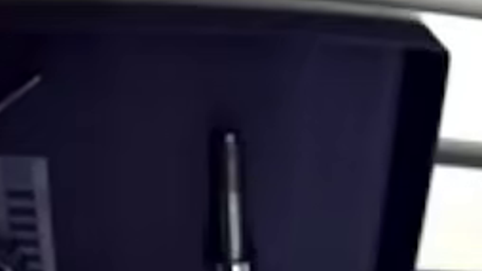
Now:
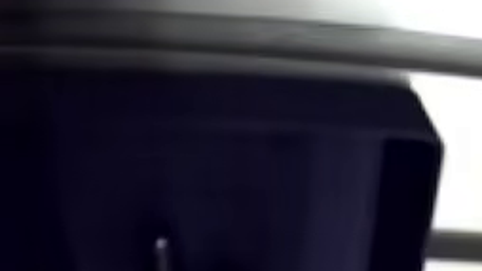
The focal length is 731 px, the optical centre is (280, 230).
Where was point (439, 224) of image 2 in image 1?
[445, 133]
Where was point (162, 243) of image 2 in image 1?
[230, 138]
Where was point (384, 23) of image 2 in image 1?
out of view
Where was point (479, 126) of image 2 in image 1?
[476, 56]
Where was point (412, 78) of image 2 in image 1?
[424, 17]
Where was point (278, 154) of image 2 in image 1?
[323, 72]
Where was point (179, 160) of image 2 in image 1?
[246, 75]
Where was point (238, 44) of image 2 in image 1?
out of view
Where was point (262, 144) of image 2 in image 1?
[311, 64]
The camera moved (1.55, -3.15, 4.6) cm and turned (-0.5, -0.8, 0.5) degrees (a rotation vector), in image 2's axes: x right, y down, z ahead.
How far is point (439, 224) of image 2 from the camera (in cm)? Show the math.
In image 1: (445, 133)
Lens distortion: small
Corrected for the turn = (445, 133) rotated by (0.5, 0.8, -0.5) degrees = (455, 125)
Parallax in y = 125 − 224 = -99 px
Pixels from centre = 125 − 230 = -105 px
Depth = (focal length × move down − pixels from centre × move ahead) ÷ parallax = (731 × (-3.15) − (-105) × 4.6) ÷ (-99) = (-2302.65 − (-483)) ÷ (-99) = -1819.65 ÷ (-99) = 18.4 cm
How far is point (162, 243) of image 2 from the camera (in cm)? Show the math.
In image 1: (230, 138)
Lens distortion: small
Corrected for the turn = (230, 138) rotated by (0.5, 0.8, -0.5) degrees = (239, 132)
Parallax in y = 132 − 243 = -111 px
Pixels from centre = 132 − 230 = -98 px
Depth = (focal length × move down − pixels from centre × move ahead) ÷ parallax = (731 × (-3.15) − (-98) × 4.6) ÷ (-111) = (-2302.65 − (-450.8)) ÷ (-111) = -1851.85 ÷ (-111) = 16.7 cm
